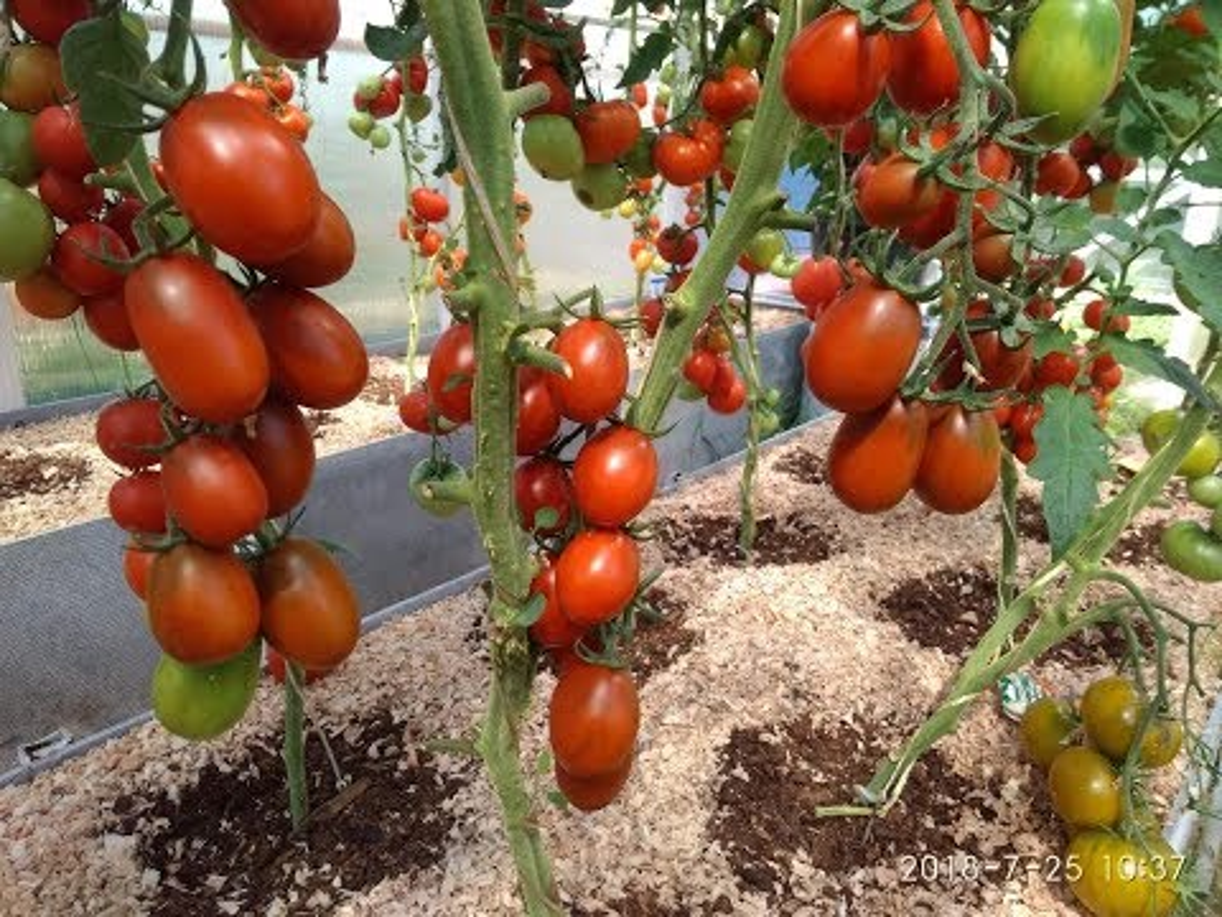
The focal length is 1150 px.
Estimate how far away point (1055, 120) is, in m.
0.539
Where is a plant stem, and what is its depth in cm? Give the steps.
Position in the image: (296, 747)
Edge pixels: (294, 663), (299, 831)
Apparent size = √((299 − 294)² + (831 − 663)²) = 168 px
Real size ≈ 12.8 cm
Depth = focal length × real size ÷ apparent size = 1150 × 12.8 ÷ 168 = 87.6 cm
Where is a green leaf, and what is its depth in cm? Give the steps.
Position in the image: (1067, 464)
Edge pixels: (1057, 556), (1070, 390)
Apparent size = √((1070 − 1057)² + (556 − 390)²) = 167 px
Real size ≈ 10.5 cm
Depth = focal length × real size ÷ apparent size = 1150 × 10.5 ÷ 167 = 72.3 cm
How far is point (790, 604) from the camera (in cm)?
125.9
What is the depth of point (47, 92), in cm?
56.5
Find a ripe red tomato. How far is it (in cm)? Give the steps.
Position in the image: (197, 337)
Edge pixels: (151, 258), (245, 413)
Apparent size = √((245 − 151)² + (413 − 258)²) = 181 px
Real size ≈ 7.7 cm
Depth = focal length × real size ÷ apparent size = 1150 × 7.7 ÷ 181 = 48.9 cm
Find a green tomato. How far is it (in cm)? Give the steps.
Position in the image: (204, 694)
Edge pixels: (154, 711), (258, 671)
Apparent size = √((258 − 154)² + (711 − 671)²) = 111 px
Real size ≈ 5.8 cm
Depth = focal length × real size ÷ apparent size = 1150 × 5.8 ÷ 111 = 60.1 cm
